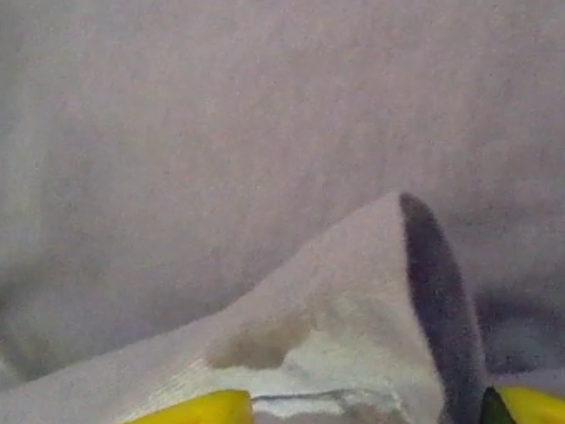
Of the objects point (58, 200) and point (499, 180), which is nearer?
point (499, 180)

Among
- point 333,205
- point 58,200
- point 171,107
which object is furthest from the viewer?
point 58,200

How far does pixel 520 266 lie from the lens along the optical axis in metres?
0.114

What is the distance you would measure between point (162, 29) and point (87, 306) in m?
0.079

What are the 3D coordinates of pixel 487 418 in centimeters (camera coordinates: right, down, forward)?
(2.8, 2.8, 8.7)

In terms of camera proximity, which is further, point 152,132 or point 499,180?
point 152,132

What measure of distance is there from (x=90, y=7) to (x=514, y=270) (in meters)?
0.120

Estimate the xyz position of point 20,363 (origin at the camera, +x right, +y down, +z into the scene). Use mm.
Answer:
(-78, 45, 208)

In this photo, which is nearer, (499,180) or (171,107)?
(499,180)

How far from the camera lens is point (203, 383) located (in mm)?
116

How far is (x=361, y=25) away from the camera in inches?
4.89

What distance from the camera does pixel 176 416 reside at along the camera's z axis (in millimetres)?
86

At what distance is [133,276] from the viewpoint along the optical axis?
6.81 inches

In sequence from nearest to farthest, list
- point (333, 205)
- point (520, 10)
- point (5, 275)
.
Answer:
point (520, 10), point (333, 205), point (5, 275)

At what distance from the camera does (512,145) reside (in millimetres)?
111

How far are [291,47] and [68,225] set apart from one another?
86mm

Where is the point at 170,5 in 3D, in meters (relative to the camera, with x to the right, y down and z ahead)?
(-0.025, -0.047, 0.151)

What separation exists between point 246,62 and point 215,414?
0.081 meters

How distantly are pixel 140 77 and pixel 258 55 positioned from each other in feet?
0.117

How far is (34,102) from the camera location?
185 millimetres

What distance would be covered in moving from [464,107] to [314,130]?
1.28 inches

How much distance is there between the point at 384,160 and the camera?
0.414 feet

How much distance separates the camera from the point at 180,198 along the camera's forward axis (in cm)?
15.9
